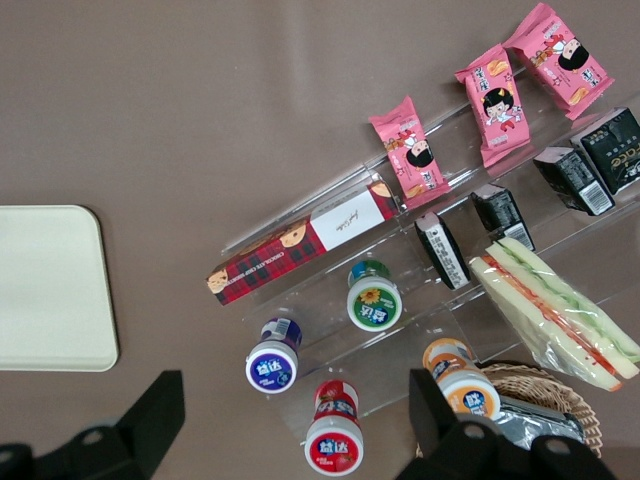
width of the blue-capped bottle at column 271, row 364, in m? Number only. 0.051
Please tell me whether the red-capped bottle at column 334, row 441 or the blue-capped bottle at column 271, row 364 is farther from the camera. blue-capped bottle
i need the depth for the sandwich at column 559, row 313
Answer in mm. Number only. 331
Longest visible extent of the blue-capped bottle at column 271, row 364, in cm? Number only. 9.4
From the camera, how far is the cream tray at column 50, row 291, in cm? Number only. 58.9
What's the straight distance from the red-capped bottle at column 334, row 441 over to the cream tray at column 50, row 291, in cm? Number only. 50.3
